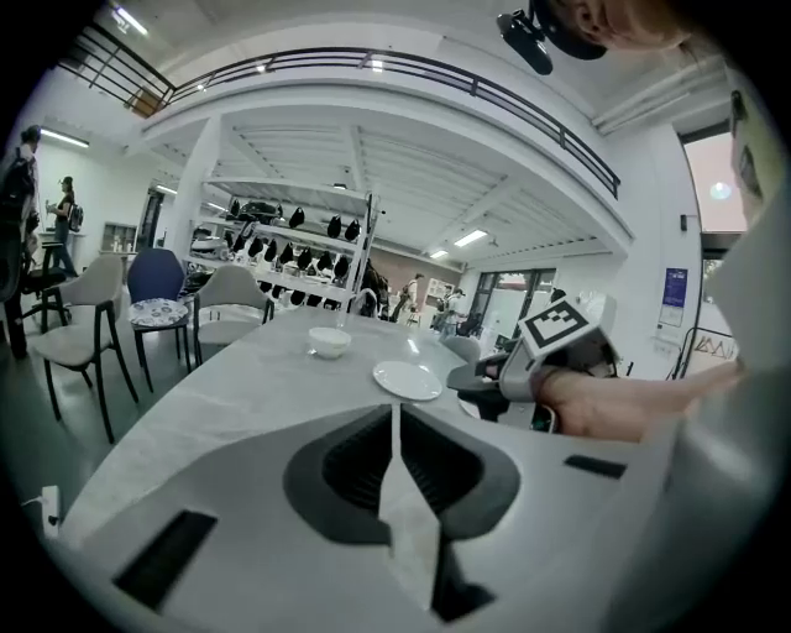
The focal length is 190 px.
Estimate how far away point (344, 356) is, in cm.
44.1
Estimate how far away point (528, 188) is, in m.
1.568
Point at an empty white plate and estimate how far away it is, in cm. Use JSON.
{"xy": [408, 380], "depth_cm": 40.2}
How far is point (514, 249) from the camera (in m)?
3.840
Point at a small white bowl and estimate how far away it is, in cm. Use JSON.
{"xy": [329, 343], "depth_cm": 38.5}
